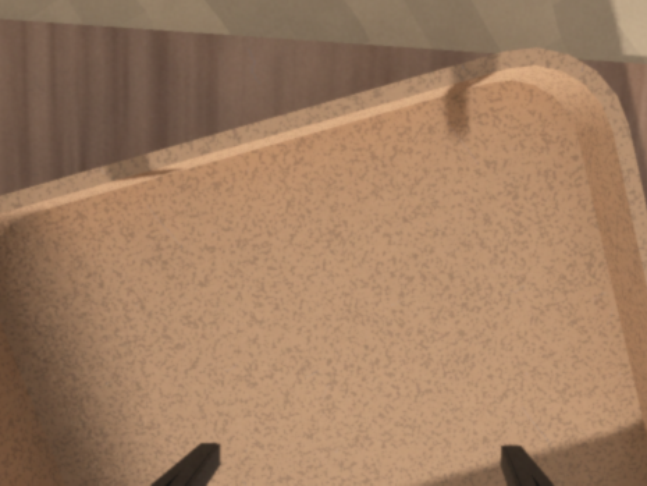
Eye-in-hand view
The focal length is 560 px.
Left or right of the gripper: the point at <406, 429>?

Right

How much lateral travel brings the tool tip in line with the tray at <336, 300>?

Left 1.0 cm

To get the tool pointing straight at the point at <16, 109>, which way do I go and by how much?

Left 10.4 cm, up 9.0 cm

